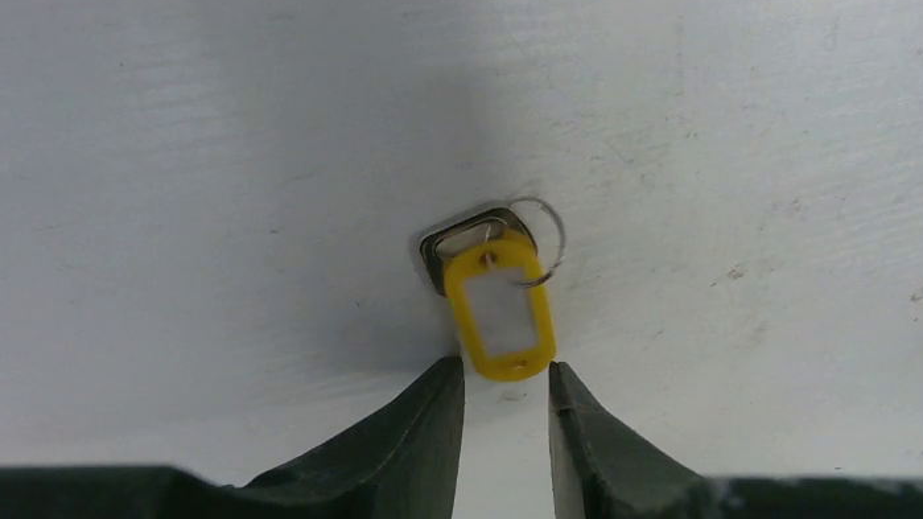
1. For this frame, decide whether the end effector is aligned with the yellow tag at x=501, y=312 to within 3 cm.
Yes.
